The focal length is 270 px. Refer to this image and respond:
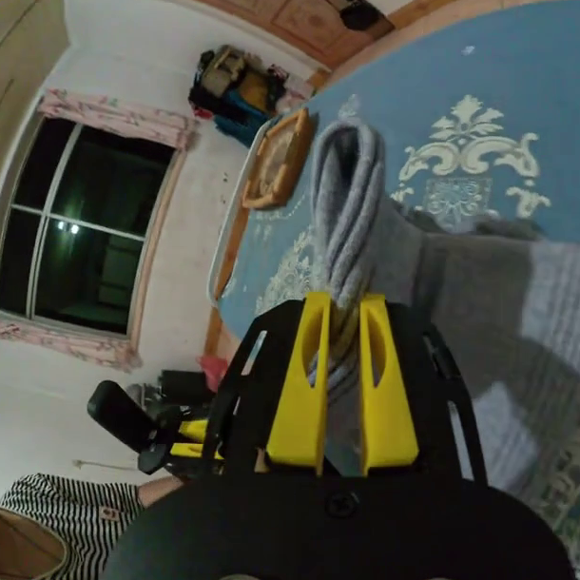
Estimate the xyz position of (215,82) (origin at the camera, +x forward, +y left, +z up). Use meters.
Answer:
(2.123, 0.814, 1.986)

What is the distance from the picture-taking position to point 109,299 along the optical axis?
2.900 m

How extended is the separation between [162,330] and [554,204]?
3.364 meters

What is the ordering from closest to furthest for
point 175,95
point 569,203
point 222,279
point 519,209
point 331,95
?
point 569,203 < point 519,209 < point 331,95 < point 222,279 < point 175,95

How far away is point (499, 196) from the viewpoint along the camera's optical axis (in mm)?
258

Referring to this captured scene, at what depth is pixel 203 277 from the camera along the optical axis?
3083 mm

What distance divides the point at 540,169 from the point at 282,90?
2954mm

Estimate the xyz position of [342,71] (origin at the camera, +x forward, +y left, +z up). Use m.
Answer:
(2.093, -0.411, 2.160)

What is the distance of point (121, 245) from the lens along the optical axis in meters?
2.878

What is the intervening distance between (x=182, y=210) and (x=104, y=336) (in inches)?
68.08

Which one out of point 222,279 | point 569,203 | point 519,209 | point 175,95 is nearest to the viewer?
point 569,203

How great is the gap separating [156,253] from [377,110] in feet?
9.463

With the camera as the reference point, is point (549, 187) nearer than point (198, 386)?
Yes

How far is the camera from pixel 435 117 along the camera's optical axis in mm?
367

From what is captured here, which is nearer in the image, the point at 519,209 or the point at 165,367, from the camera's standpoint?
the point at 519,209

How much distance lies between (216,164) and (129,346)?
2313mm

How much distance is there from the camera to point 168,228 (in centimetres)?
285.9

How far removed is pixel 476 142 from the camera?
29.2 cm

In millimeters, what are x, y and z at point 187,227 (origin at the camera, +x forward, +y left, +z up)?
(2945, 1185, 705)

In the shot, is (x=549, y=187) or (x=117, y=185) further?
(x=117, y=185)

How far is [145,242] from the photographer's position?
2.920 meters

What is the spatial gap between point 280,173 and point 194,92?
239.7 centimetres

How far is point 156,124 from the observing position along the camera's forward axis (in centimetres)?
249.6
